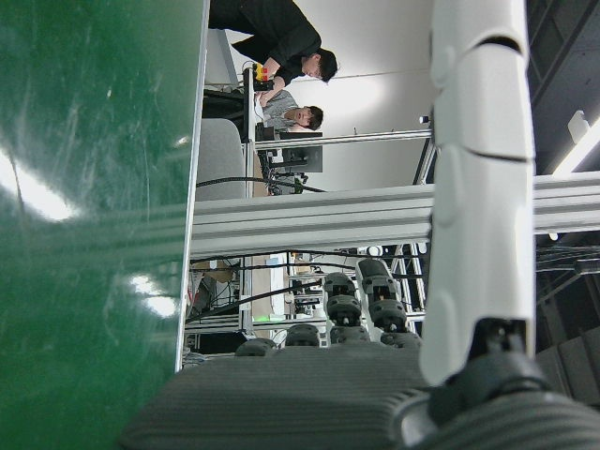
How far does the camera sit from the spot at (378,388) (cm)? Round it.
about 8 centimeters
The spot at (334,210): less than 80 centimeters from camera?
yes
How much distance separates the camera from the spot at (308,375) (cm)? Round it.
about 9 centimeters
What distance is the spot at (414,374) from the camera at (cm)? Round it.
about 9 centimeters
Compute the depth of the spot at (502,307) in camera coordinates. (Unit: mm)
about 64 millimeters
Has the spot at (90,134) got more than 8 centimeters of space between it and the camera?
yes
